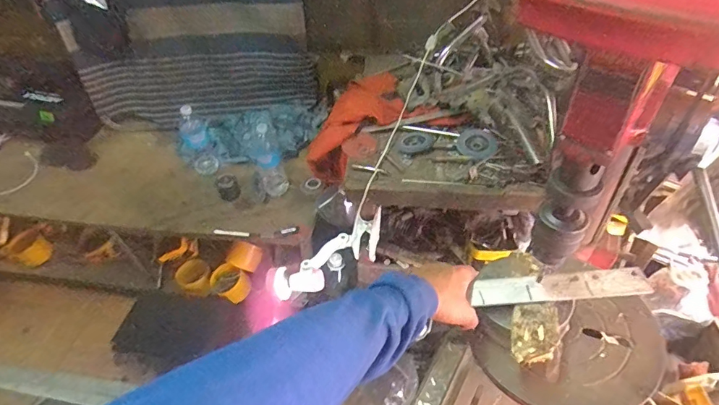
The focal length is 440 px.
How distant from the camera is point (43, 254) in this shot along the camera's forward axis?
1.577m

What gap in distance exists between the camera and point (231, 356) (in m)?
0.332

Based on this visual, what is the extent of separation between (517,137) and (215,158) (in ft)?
3.139

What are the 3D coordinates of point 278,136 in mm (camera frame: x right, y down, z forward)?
(-271, -220, 1479)

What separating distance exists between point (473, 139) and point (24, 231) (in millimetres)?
1530

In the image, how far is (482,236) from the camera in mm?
1147

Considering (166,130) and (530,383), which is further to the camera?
(166,130)

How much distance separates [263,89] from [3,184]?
881mm

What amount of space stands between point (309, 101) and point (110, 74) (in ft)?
2.204

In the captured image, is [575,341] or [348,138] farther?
[348,138]

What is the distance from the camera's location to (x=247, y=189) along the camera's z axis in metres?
1.397

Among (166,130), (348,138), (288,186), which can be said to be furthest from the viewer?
(166,130)

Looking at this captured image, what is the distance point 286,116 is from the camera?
5.026 feet

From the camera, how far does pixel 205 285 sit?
1465 mm

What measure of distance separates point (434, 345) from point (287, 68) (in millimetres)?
1011

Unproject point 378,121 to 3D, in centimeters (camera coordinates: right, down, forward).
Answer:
(4.7, -19.9, 109.9)

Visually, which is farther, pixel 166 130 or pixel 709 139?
pixel 166 130

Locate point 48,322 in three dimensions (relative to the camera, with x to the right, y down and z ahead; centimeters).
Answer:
(-105.9, 40.8, 151.5)

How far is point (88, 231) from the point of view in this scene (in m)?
1.568

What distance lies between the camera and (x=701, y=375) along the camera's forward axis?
994mm

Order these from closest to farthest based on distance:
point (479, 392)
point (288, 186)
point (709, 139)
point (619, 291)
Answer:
point (709, 139) → point (619, 291) → point (479, 392) → point (288, 186)

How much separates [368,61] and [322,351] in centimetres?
114.9

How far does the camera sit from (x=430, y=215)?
4.217 ft
